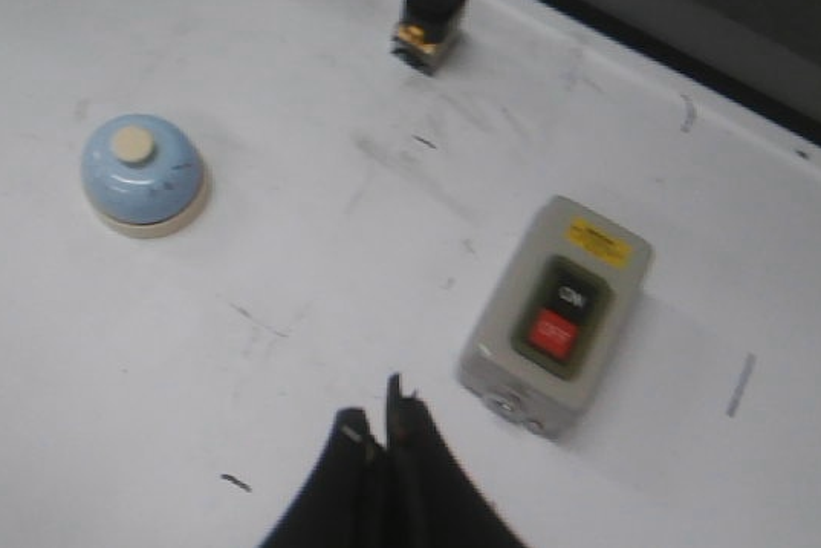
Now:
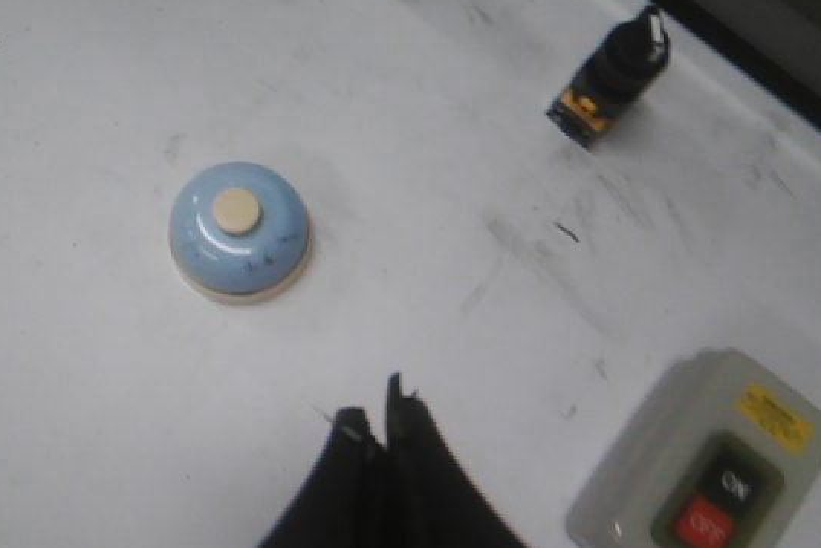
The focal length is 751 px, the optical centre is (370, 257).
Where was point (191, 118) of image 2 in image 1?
[90, 93]
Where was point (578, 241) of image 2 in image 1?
[435, 147]
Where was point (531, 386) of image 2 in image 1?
[411, 268]
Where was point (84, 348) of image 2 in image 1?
[18, 289]
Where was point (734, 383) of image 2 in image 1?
[560, 219]
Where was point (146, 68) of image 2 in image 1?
[44, 58]
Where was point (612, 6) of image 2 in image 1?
out of view
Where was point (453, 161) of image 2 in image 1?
[320, 101]
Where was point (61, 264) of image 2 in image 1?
out of view
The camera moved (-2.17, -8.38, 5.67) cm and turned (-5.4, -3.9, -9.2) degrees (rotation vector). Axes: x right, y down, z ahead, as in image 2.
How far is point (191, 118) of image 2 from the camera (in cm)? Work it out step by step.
In image 1: (90, 93)
Lens distortion: small
With the camera's turn undone = (90, 93) rotated by (5.4, 3.9, 9.2) degrees = (175, -18)
Disparity in y = -18 - 118 = -136 px
Pixels from centre = -18 - 257 = -275 px
Depth = (focal length * move down - pixels from centre * move ahead) / disparity = (751 * (-8.38) - (-275) * 5.67) / (-136) = (-6293.38 - (-1559.25)) / (-136) = -4734.13 / (-136) = 34.8 cm
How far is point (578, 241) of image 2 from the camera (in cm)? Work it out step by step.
In image 1: (435, 147)
Lens distortion: small
With the camera's turn undone = (435, 147) rotated by (5.4, 3.9, 9.2) degrees = (511, 89)
Disparity in y = 89 - 241 = -152 px
Pixels from centre = 89 - 257 = -168 px
Depth = (focal length * move down - pixels from centre * move ahead) / disparity = (751 * (-8.38) - (-168) * 5.67) / (-152) = (-6293.38 - (-952.56)) / (-152) = -5340.82 / (-152) = 35.1 cm
